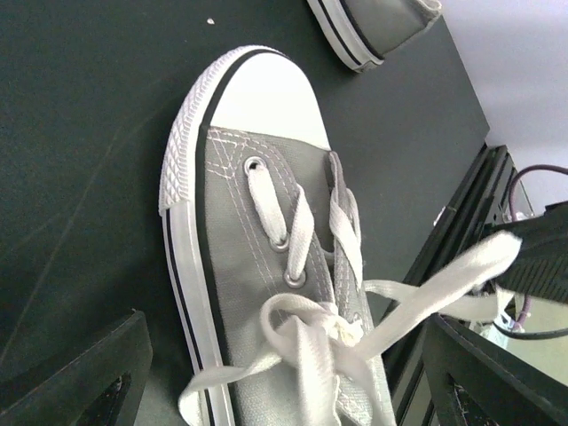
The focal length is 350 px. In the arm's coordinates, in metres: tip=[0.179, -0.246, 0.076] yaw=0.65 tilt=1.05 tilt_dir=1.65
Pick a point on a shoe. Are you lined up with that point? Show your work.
Shoe: at (259, 213)
Where the gripper would land if lowered vertically: (186, 339)
Gap right in the image ≈ 0.013 m
Gap up in the image ≈ 0.049 m
Image right, in the arm's axes = (cos(yaw), sin(yaw)) = (cos(0.65), sin(0.65)) = (0.796, 0.605)
Image up, in the arm's axes = (-sin(yaw), cos(yaw)) = (-0.605, 0.796)
Move = gap right * image right + gap up * image up = 0.013 * (0.796, 0.605) + 0.049 * (-0.605, 0.796) = (-0.019, 0.047) m
Goal = tip + move = (0.179, -0.246) + (-0.019, 0.047) = (0.160, -0.199) m
Distance to move = sqrt((-0.019)^2 + 0.047^2) = 0.051 m
Lined up (within 0.02 m)? 0.051 >= 0.02, so no
